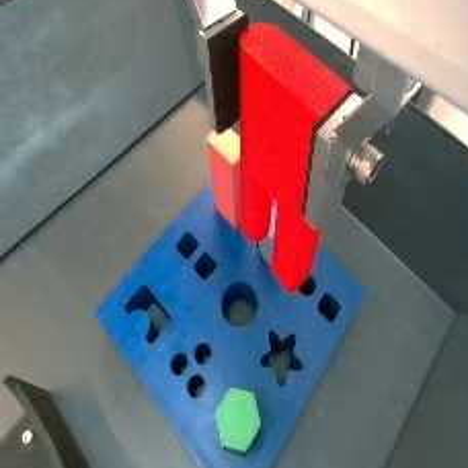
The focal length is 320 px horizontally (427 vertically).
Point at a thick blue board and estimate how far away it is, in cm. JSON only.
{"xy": [179, 276], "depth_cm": 38.9}
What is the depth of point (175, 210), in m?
0.48
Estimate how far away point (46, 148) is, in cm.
46.1
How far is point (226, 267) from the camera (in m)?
0.39
